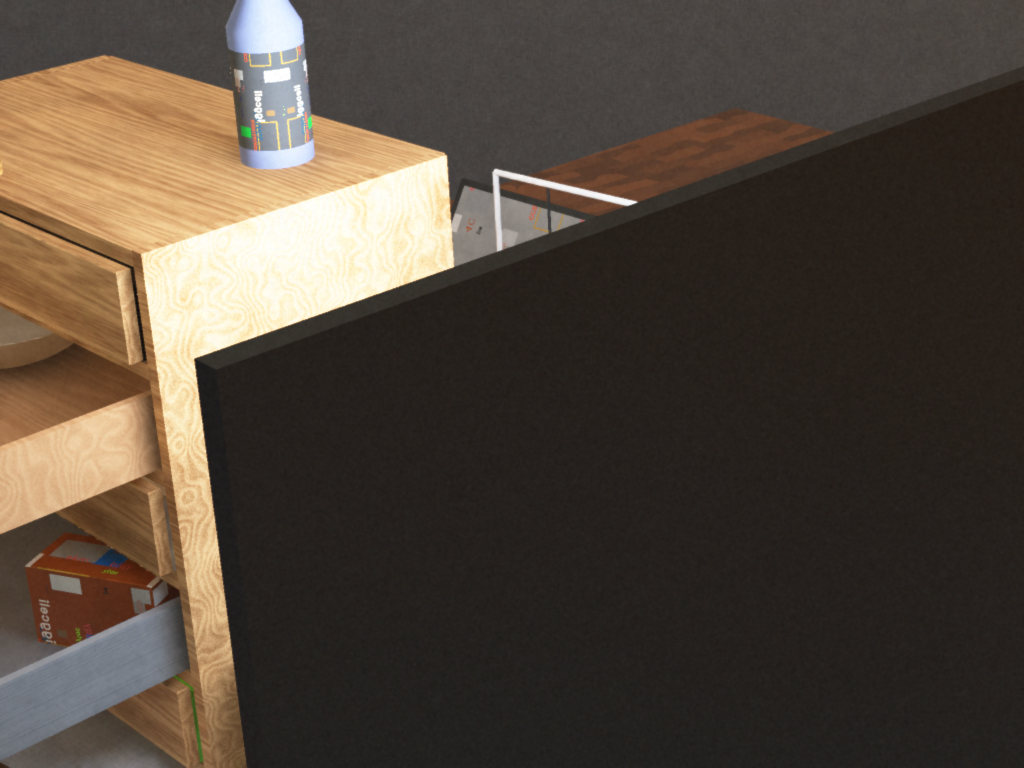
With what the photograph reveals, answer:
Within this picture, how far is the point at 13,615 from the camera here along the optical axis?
5.287 ft

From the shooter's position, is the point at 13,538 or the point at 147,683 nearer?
the point at 147,683

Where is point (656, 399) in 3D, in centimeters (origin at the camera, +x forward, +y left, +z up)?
(115.5, -8.8, -0.9)

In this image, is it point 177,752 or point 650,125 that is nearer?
point 177,752

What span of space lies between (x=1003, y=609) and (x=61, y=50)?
10.424 ft

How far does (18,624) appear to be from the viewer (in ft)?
5.242

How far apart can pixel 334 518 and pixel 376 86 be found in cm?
338.0

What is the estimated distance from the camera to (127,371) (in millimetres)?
1617

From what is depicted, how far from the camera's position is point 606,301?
1101mm

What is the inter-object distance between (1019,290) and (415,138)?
3066mm

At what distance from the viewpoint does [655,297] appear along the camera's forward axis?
112.8 cm

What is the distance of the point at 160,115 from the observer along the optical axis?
168.4 cm

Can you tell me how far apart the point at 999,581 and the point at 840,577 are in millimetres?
212

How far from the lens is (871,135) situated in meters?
1.220

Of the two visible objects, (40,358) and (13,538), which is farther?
(13,538)

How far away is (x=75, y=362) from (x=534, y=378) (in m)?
0.683

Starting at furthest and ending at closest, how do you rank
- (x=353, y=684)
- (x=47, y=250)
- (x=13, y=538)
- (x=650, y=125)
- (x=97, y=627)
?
(x=650, y=125), (x=13, y=538), (x=97, y=627), (x=47, y=250), (x=353, y=684)

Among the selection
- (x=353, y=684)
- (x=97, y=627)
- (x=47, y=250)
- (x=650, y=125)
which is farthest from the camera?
(x=650, y=125)

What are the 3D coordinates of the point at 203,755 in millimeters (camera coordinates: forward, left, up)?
(1552, 251, -303)

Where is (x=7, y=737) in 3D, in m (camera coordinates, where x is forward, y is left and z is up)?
(1.424, 0.377, -0.264)

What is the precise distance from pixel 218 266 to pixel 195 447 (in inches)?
5.54

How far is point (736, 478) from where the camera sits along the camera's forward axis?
1230mm

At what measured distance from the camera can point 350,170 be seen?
1.515m
